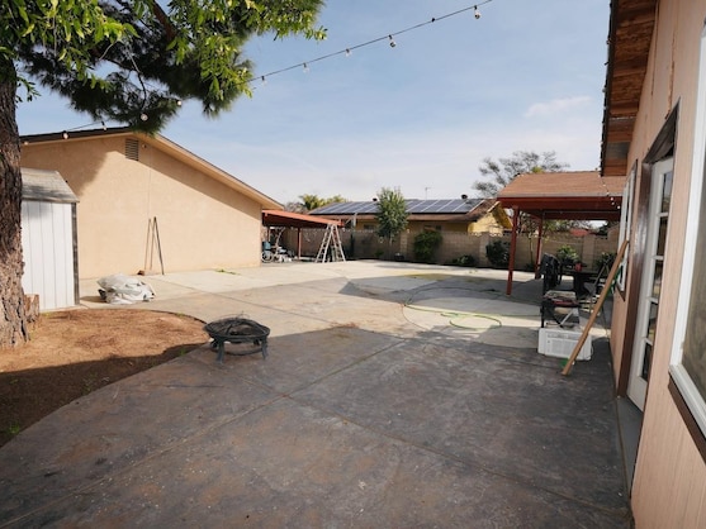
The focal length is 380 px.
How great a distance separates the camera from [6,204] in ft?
14.9

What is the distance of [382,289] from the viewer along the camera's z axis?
36.1ft

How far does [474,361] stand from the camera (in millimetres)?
4901

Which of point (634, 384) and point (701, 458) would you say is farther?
point (634, 384)

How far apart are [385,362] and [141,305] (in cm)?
541

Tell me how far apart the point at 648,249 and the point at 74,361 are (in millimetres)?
6076

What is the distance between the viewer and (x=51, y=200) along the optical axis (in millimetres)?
6667

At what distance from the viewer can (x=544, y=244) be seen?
1804 cm

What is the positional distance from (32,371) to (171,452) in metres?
2.40

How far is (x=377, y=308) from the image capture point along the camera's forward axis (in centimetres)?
825

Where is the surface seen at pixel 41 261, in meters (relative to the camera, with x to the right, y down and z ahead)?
(-5.54, -0.05, 6.62)

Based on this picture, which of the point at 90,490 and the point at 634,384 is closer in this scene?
the point at 90,490

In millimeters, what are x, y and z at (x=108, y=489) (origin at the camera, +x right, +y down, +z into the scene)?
(-1509, 1386, 2307)

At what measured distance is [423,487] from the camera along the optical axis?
2436 mm

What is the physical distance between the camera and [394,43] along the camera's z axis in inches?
294

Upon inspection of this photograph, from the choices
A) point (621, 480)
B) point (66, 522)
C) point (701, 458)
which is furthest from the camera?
point (621, 480)

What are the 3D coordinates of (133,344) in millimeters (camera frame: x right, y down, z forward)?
(-2890, 1060, 4938)

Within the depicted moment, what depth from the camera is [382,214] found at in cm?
2238

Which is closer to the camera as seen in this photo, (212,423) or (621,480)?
(621,480)

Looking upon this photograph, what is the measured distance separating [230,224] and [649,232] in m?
13.4

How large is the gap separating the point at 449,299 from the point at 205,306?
575 cm

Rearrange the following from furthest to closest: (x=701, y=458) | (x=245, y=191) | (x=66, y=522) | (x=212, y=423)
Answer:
(x=245, y=191), (x=212, y=423), (x=66, y=522), (x=701, y=458)

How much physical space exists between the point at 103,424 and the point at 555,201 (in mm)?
10080
